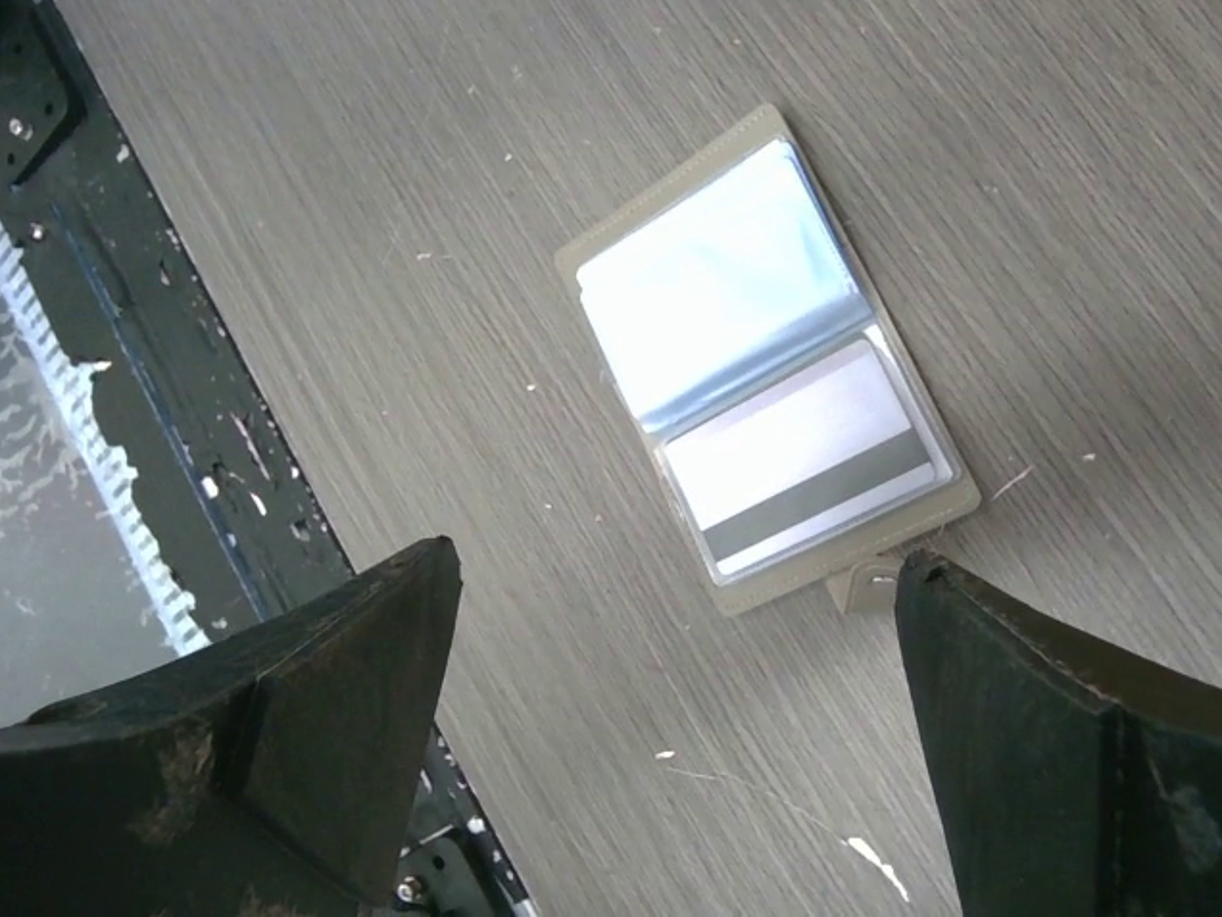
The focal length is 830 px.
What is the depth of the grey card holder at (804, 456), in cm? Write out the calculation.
Actual size: about 15.9 cm
Edge pixels: (663, 179), (856, 564)
Apparent size = sqrt((856 - 663)^2 + (564 - 179)^2) = 431 px
Distance from the camera = focal length * actual size / apparent size = 830 * 15.9 / 431 = 30.6 cm
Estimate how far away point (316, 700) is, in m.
0.095
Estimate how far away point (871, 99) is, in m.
0.286
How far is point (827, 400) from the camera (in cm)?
28.9
